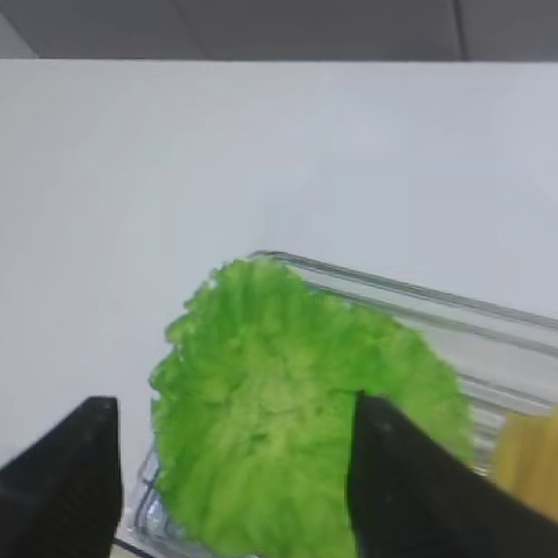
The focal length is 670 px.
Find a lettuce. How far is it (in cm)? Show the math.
Position in the image: (296, 411)
Edges: (243, 555), (362, 305)
Apparent size = sqrt((362 - 243)^2 + (555 - 305)^2) = 277 px
True size ≈ 11.8 cm
Depth = focal length * true size / apparent size = 670 * 11.8 / 277 = 28.5 cm
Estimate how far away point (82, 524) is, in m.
0.097
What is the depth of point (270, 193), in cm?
40.9
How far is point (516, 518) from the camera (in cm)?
7.7
